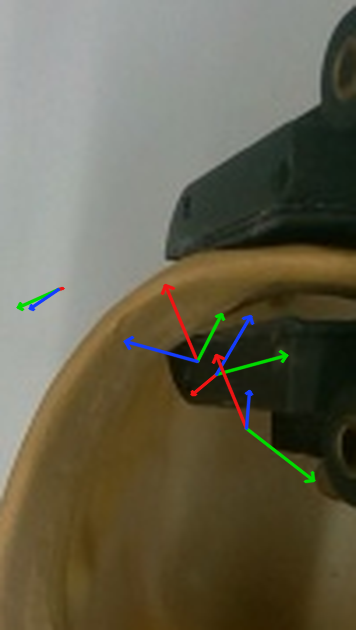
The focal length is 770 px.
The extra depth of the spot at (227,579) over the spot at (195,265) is 5.1cm.
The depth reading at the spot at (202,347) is 9.9cm.
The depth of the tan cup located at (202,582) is 14.0cm.
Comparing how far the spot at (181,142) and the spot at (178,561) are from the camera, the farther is the spot at (181,142).
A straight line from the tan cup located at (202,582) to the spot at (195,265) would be 7.4cm long.
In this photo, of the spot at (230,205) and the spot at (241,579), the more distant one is the spot at (241,579).
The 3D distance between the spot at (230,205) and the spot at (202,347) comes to 1.9cm.
